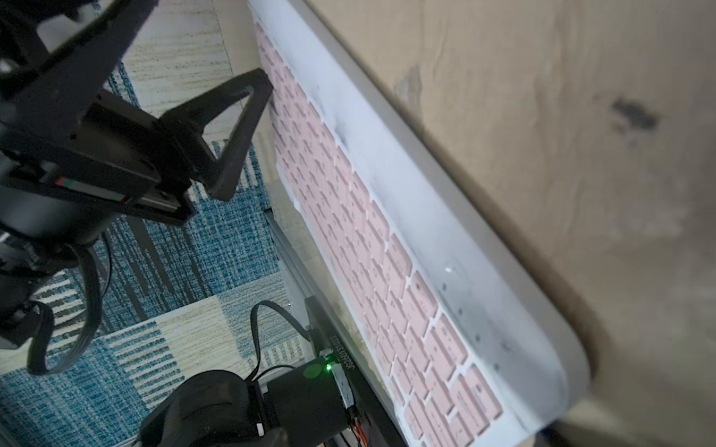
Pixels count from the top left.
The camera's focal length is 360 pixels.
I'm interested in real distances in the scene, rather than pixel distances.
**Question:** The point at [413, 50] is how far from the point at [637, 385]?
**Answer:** Just about 8.9 cm.

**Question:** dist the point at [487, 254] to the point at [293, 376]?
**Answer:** It's about 26.7 cm.

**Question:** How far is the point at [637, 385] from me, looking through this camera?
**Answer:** The camera is 5.8 cm from the point at [637, 385].

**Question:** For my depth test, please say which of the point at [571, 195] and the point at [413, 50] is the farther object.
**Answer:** The farther one is the point at [413, 50].

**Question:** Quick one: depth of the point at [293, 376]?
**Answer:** About 30.8 cm from the camera.

